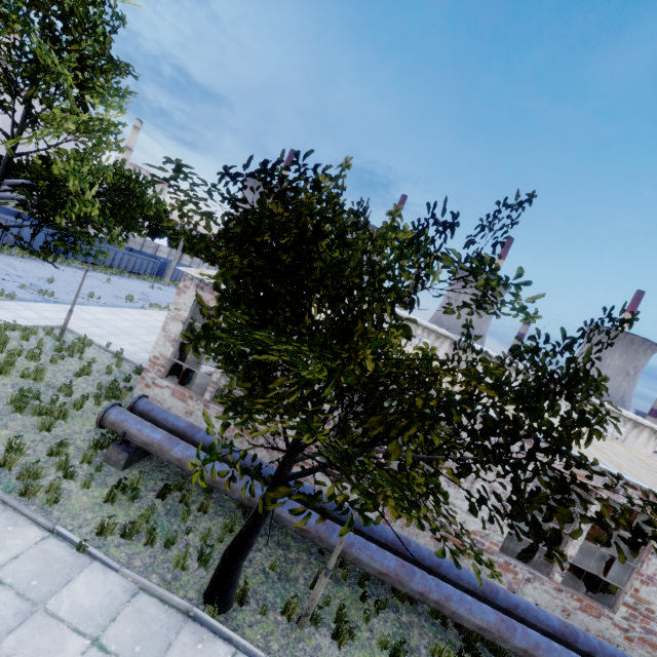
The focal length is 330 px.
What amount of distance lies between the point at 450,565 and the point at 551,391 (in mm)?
7673

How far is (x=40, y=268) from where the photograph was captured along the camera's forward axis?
22.9 meters

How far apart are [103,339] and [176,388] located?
704 centimetres

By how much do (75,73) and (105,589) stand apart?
11075 mm

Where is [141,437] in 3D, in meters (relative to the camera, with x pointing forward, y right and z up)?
(8.23, -4.69, -2.74)

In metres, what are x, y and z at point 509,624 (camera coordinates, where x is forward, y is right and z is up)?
(7.26, 4.01, -6.55)

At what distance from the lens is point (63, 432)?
877 cm

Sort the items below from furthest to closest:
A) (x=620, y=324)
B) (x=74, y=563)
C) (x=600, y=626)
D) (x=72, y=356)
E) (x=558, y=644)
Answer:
(x=72, y=356)
(x=600, y=626)
(x=558, y=644)
(x=74, y=563)
(x=620, y=324)

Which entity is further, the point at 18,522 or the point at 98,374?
the point at 98,374

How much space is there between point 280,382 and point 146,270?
41.4 meters

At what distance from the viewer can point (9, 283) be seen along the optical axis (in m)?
17.5

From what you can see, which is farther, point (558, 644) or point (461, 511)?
point (461, 511)

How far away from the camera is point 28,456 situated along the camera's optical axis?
757cm

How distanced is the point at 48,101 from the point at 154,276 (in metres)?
35.8

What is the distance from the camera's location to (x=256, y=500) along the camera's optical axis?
7.84 metres

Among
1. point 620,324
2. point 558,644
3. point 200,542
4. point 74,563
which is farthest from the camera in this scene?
point 558,644

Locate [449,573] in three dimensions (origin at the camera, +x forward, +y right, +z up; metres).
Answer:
(8.28, 3.04, -6.17)

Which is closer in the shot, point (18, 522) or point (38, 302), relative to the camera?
point (18, 522)

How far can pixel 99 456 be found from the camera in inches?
336

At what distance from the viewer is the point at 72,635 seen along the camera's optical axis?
4.88 meters

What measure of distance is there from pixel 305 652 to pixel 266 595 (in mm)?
1220

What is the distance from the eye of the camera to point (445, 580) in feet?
27.1

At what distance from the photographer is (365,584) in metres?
8.30
